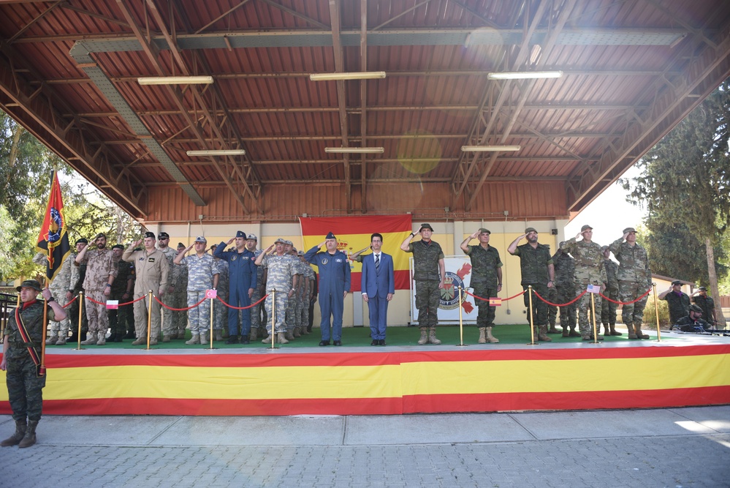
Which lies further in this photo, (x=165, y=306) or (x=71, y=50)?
(x=71, y=50)

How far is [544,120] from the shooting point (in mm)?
11539

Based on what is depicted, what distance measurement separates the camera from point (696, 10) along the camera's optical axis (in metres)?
8.38

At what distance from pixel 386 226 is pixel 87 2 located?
836 centimetres

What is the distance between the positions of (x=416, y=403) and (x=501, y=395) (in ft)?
3.45

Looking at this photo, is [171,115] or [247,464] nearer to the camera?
[247,464]

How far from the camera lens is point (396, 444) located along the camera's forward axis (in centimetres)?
437

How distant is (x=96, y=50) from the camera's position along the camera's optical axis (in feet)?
28.5

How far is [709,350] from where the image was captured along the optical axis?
5684 millimetres

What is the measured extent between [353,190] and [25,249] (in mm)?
13464

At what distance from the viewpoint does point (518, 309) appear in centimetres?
1326

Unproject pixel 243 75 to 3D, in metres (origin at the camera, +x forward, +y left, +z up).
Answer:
(9.95, 2.71, 3.76)

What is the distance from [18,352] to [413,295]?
950 cm

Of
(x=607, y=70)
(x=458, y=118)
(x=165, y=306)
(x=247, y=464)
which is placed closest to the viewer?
(x=247, y=464)

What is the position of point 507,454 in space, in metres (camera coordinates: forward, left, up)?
(4.06, -1.30, -1.92)

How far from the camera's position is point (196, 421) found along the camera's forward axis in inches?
202

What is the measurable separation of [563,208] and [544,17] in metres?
6.80

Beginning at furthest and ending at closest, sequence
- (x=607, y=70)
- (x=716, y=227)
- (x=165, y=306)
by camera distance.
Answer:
(x=716, y=227)
(x=607, y=70)
(x=165, y=306)

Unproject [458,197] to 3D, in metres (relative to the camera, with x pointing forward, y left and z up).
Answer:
(13.36, -2.81, 1.38)

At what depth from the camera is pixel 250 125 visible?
11.7 m

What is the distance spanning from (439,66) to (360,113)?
2124 millimetres

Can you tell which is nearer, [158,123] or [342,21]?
[342,21]

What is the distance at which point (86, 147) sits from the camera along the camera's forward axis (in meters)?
11.7
